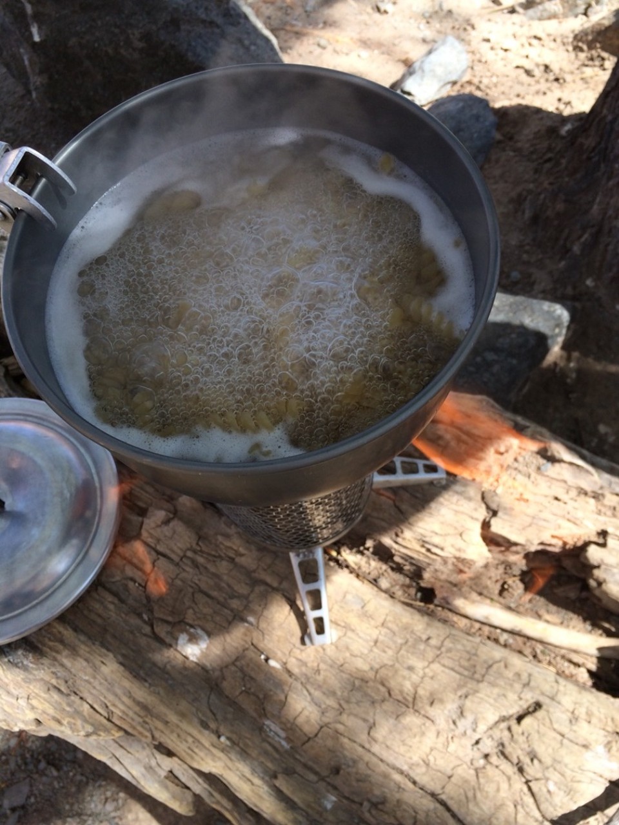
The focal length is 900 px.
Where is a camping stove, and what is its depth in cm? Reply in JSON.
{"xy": [322, 530], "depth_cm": 40.0}
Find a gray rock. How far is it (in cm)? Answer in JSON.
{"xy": [512, 346], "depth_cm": 55.0}
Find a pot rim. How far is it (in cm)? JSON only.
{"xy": [372, 429], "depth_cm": 27.0}
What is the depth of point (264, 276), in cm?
34.3
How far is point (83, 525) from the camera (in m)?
0.411
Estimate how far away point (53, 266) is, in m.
0.334
